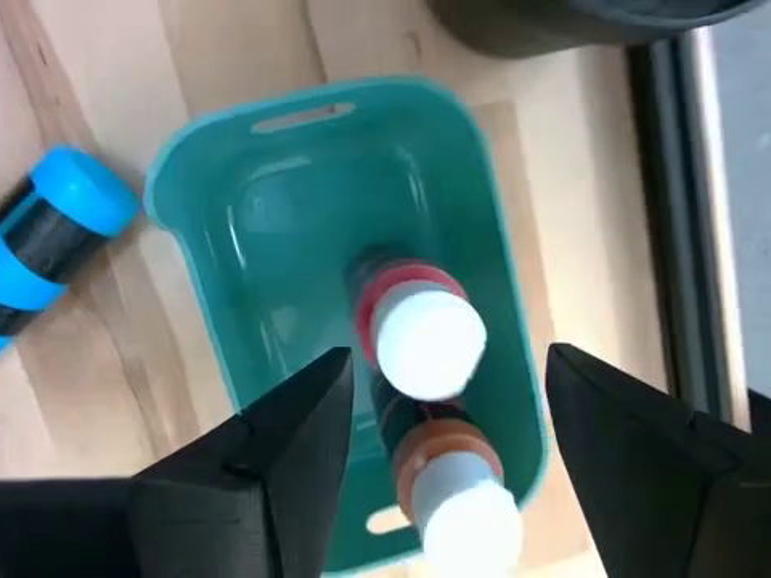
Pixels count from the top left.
(1) Tell me if the tool tip is pointed at the small teal bin seen at (246, 209) with no more than 5 centimeters of miss.
Solution: Nope
(2) What distance is the small teal bin seen at (246, 209) from the camera at? Use centimeters. Roughly is fine.
Solution: Around 21 centimeters
